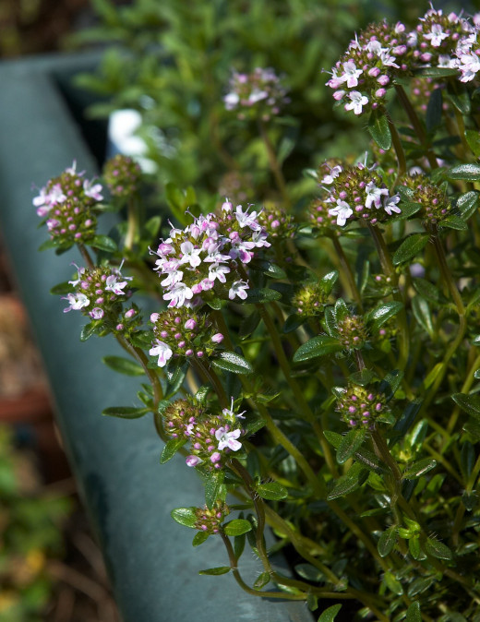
Find the true width of the green leaf seen at column 317, row 348. (in cm) Just the number. -> 0.4
What's the actual width across the flower cluster seen at column 210, row 257? (in cm) Just the number. -> 2.0
Can you tell how far the green leaf seen at column 317, row 348 is from the camera? (in cm) Just the number. -> 26.8
